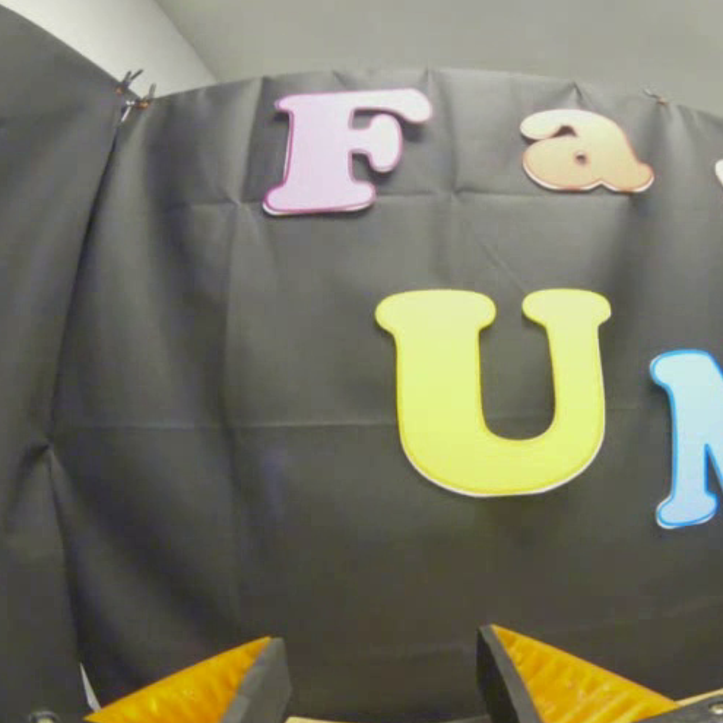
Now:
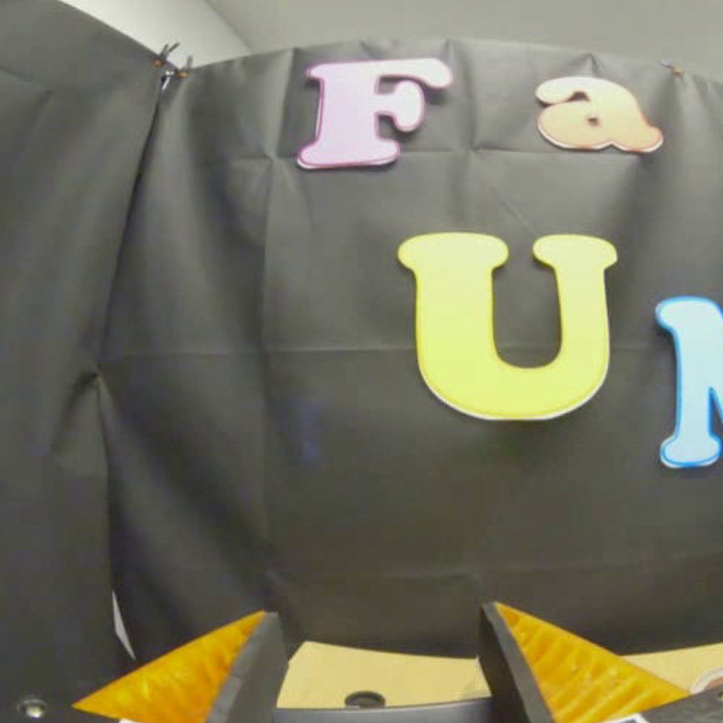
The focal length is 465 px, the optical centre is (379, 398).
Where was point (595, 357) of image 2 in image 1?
[590, 424]
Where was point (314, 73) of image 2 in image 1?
[284, 106]
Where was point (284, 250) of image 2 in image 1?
[248, 307]
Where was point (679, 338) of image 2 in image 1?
[675, 394]
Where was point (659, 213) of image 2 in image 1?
[650, 259]
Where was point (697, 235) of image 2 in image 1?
[688, 280]
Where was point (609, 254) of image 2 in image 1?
[603, 309]
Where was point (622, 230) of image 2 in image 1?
[614, 279]
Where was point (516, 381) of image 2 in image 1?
[507, 455]
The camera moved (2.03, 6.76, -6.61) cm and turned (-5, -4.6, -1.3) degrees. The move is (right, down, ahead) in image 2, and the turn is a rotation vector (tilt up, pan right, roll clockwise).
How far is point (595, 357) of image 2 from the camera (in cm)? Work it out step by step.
Match in image 1: (590, 424)
Lens distortion: too large to triangulate
Depth ≈ 70.6 cm
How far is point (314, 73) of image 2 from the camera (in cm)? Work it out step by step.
Match in image 1: (284, 106)
Lens distortion: too large to triangulate
Depth ≈ 82.9 cm
